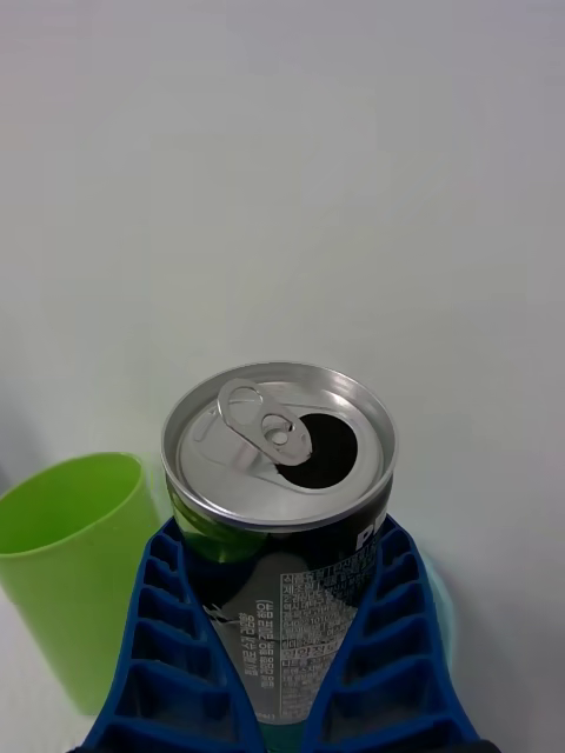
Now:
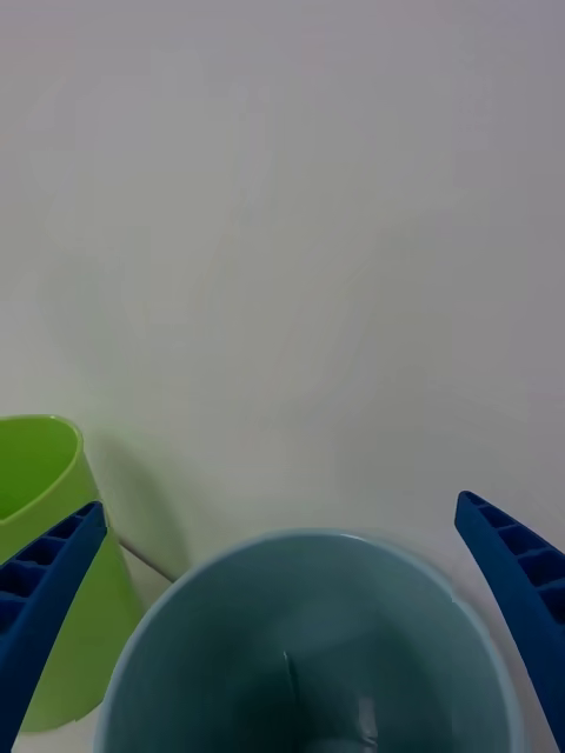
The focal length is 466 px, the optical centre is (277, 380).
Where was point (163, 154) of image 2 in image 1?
[204, 258]
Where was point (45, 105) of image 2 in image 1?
[123, 227]
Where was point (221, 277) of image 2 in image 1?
[247, 338]
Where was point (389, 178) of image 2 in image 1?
[344, 272]
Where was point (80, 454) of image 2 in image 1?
[146, 480]
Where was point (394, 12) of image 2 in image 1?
[335, 183]
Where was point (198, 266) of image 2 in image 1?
[231, 331]
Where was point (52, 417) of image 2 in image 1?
[122, 453]
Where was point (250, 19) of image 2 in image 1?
[255, 182]
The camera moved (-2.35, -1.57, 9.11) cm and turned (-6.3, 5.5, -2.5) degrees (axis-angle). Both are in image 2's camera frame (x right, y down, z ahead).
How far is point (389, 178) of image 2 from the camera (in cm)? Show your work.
Match in image 1: (344, 272)
Lens distortion: small
Corrected for the turn = (344, 272) rotated by (6.3, -5.5, 2.5) degrees = (306, 220)
Disparity in x = 306 − 389 = -83 px
Pixels from centre = 306 − 277 = 29 px
Depth = (focal length × move right − pixels from centre × move ahead) / disparity = (466 × (-2.35) − 29 × 9.11) / (-83) = (-1095.1 − 264.19) / (-83) = -1359.29 / (-83) = 16.4 cm
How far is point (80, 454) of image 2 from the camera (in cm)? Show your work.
Match in image 1: (146, 480)
Lens distortion: small
Corrected for the turn = (146, 480) rotated by (6.3, -5.5, 2.5) degrees = (96, 423)
Disparity in y = 423 − 454 = -31 px
Pixels from centre = 423 − 380 = 43 px
Depth = (focal length × move down − pixels from centre × move ahead) / disparity = (466 × (-1.57) − 43 × 9.11) / (-31) = (-731.62 − 391.73) / (-31) = -1123.35 / (-31) = 36.2 cm
